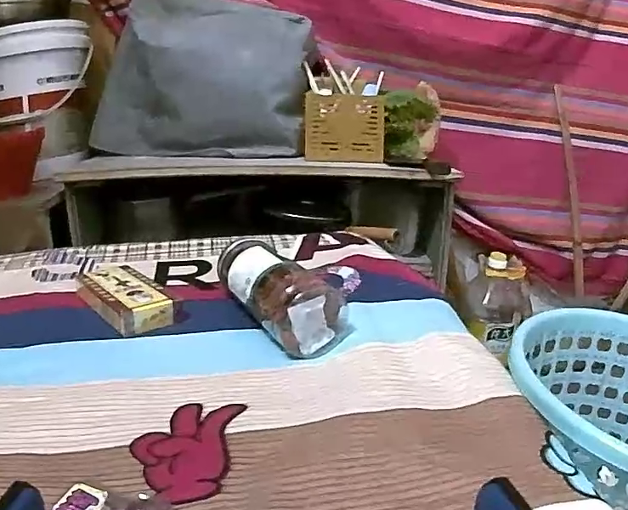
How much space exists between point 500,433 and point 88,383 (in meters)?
0.277

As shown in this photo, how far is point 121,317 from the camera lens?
1.329 ft

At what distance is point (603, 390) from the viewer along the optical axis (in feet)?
1.501

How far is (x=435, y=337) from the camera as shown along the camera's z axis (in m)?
0.395

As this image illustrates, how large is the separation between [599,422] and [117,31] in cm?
132.4

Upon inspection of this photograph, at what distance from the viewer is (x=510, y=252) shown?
1.472m

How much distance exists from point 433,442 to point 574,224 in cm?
137.8

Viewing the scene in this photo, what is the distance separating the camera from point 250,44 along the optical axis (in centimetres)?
95.8

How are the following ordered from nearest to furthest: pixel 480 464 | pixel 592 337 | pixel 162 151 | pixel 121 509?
pixel 121 509 → pixel 480 464 → pixel 592 337 → pixel 162 151

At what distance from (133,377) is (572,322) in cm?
38.5

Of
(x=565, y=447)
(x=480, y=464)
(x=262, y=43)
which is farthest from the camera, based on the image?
(x=262, y=43)

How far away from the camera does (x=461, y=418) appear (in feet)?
0.995

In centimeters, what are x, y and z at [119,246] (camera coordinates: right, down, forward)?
(-22.8, -1.3, 59.0)

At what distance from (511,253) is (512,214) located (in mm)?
115

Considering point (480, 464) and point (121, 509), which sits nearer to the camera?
point (121, 509)

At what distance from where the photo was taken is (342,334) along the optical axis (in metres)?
0.403

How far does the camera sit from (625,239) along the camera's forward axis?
1.499 m

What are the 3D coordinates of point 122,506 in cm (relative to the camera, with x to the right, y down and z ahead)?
(-9.0, 11.8, 21.6)

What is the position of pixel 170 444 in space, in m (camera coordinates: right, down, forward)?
(-0.081, 0.107, 0.275)

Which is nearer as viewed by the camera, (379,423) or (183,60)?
(379,423)

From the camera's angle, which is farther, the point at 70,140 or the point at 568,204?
the point at 568,204

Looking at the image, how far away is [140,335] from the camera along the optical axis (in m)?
0.415

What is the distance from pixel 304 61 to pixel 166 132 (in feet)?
1.046
